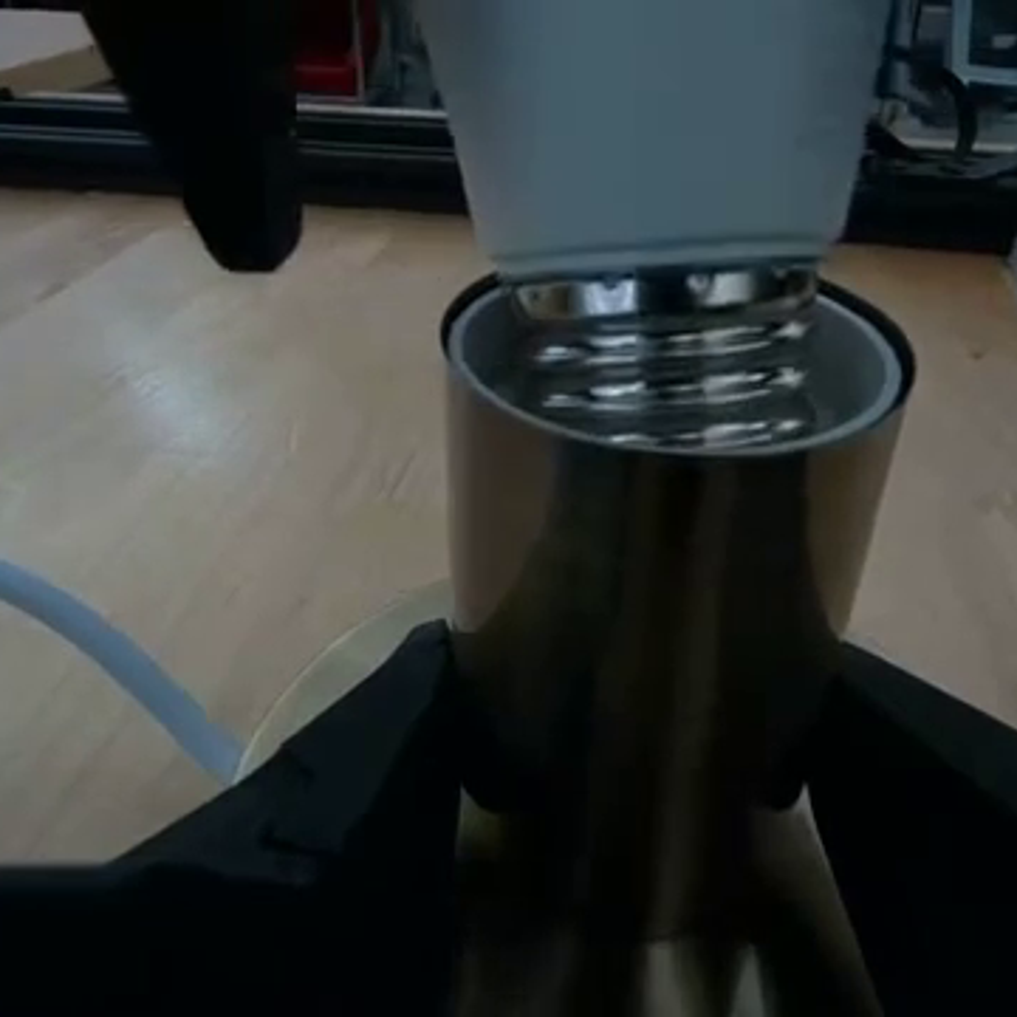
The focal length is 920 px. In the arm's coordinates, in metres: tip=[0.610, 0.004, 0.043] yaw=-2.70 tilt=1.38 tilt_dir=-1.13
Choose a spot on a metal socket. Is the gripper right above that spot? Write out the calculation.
Metal socket: pixel (665, 566)
Where the gripper would land: (617, 848)
Gap right in the picture ≈ -0.003 m
Gap up in the picture ≈ -0.026 m, ignoring height (the point only appears above the landing spot because of the viewpoint)
Picture right, in the arm's axes = (cos(yaw), sin(yaw)) = (cos(-2.70), sin(-2.70)) = (-0.904, -0.427)
Picture up, in the arm's axes = (-sin(yaw), cos(yaw)) = (0.427, -0.904)
Move = gap right × picture right + gap up × picture up = -0.003 × (-0.904, -0.427) + (-0.026) × (0.427, -0.904) = (-0.008, 0.025) m
Target = tip + move = (0.610, 0.004) + (-0.008, 0.025) = (0.602, 0.029) m
Length of the move = √((-0.008)² + 0.025²) = 0.026 m
Lined up (within 0.02 m)? 0.026 ≥ 0.02, so no
